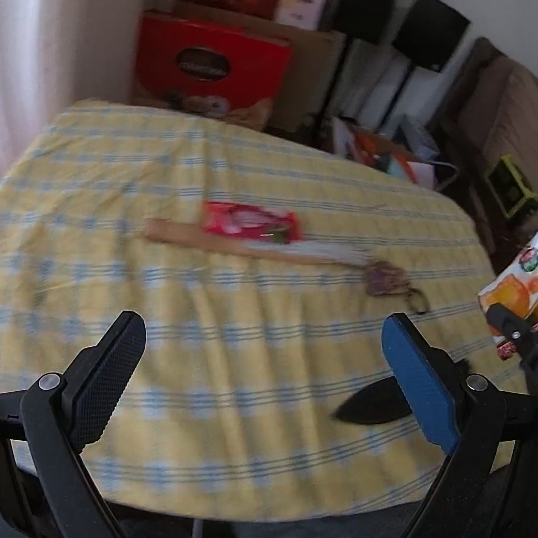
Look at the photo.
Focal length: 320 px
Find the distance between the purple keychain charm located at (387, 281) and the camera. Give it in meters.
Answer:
0.275 m.
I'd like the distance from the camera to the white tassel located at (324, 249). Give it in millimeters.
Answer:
280 mm.
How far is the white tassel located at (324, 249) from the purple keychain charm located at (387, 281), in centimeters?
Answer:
6.7 cm.
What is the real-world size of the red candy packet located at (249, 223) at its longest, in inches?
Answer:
3.4 in.
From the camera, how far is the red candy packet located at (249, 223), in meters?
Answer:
0.274 m.
